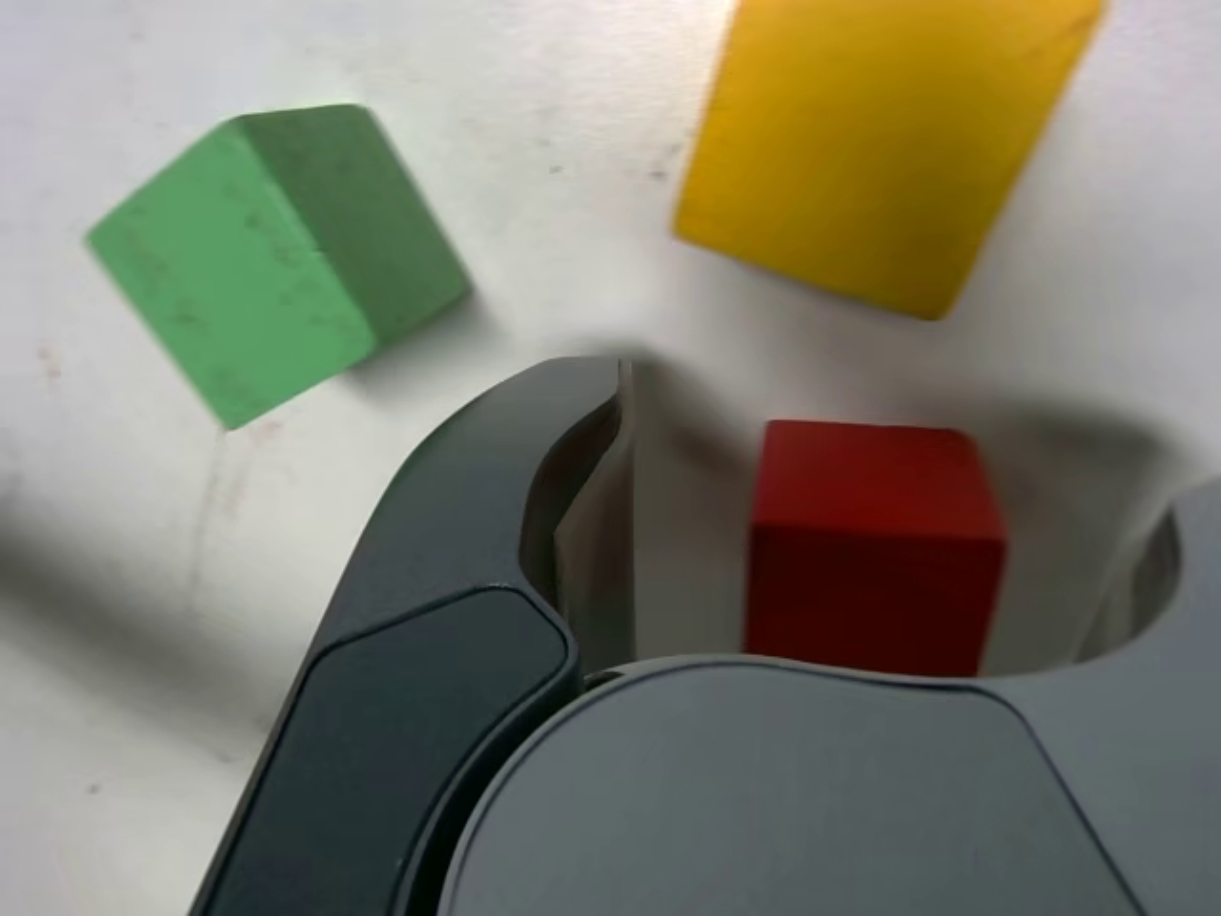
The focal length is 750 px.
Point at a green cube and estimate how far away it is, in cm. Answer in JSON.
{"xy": [287, 249], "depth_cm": 11.4}
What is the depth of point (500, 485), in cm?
8.8
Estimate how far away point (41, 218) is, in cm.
17.4
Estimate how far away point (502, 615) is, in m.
0.072
